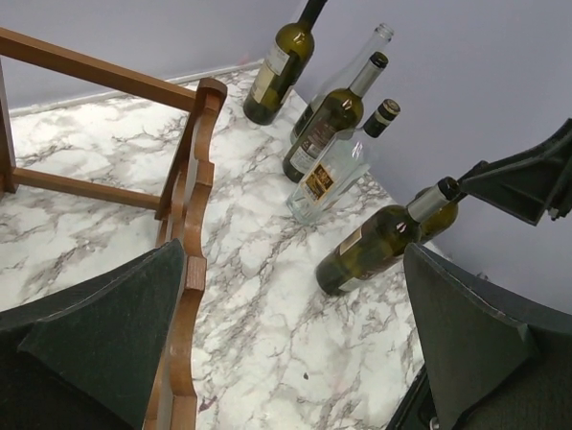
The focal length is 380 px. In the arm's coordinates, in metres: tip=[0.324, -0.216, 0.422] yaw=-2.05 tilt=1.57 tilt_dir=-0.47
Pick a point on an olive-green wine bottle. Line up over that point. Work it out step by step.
Olive-green wine bottle: at (376, 247)
Spot straight below the gripper: (195, 365)
Gap right in the image ≈ 0.234 m
Gap up in the image ≈ 0.216 m
Image right, in the arm's axes = (cos(yaw), sin(yaw)) = (cos(-2.05), sin(-2.05)) = (-0.461, -0.887)
Image up, in the arm's axes = (-sin(yaw), cos(yaw)) = (0.887, -0.461)
Move = gap right × image right + gap up × image up = 0.234 × (-0.461, -0.887) + 0.216 × (0.887, -0.461) = (0.084, -0.307) m
Goal = tip + move = (0.324, -0.216) + (0.084, -0.307) = (0.408, -0.523) m
Length of the move = √(0.084² + (-0.307)²) = 0.318 m
Lined up before moving (within 0.02 m)? 0.318 ≥ 0.02, so no
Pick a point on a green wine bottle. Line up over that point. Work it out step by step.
Green wine bottle: at (446, 216)
Spot straight below the gripper: (195, 365)
Gap right in the image ≈ 0.285 m
Gap up in the image ≈ 0.226 m
Image right, in the arm's axes = (cos(yaw), sin(yaw)) = (cos(-2.05), sin(-2.05)) = (-0.461, -0.887)
Image up, in the arm's axes = (-sin(yaw), cos(yaw)) = (0.887, -0.461)
Move = gap right × image right + gap up × image up = 0.285 × (-0.461, -0.887) + 0.226 × (0.887, -0.461) = (0.069, -0.357) m
Goal = tip + move = (0.324, -0.216) + (0.069, -0.357) = (0.393, -0.573) m
Length of the move = √(0.069² + (-0.357)²) = 0.364 m
Lined up before moving (within 0.02 m)? 0.364 ≥ 0.02, so no
